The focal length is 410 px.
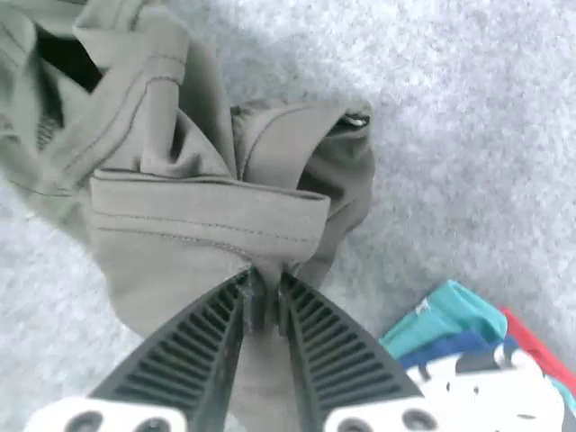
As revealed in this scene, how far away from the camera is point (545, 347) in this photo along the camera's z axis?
0.976 ft

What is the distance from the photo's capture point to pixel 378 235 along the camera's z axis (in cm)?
26.5

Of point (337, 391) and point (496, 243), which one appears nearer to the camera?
point (337, 391)

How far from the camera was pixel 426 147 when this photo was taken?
264 mm

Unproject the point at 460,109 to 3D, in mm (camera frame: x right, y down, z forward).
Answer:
(113, -66, 263)

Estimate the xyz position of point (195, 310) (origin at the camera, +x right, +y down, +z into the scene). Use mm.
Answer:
(-24, 26, 108)

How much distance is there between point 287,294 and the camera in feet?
0.409

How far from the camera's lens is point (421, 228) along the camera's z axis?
26.9cm

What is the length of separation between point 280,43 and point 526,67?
161 mm

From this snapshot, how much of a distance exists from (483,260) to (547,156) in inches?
3.26

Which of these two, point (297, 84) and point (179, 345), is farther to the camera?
point (297, 84)

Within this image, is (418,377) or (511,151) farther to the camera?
(511,151)

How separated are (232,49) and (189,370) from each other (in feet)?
0.644

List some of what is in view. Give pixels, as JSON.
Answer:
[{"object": "olive shirt", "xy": [199, 207]}]

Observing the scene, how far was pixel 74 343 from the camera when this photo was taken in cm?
24.9

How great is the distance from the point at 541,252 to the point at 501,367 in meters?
0.127

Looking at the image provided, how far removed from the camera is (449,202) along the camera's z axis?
0.888 ft

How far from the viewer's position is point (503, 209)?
0.914 ft
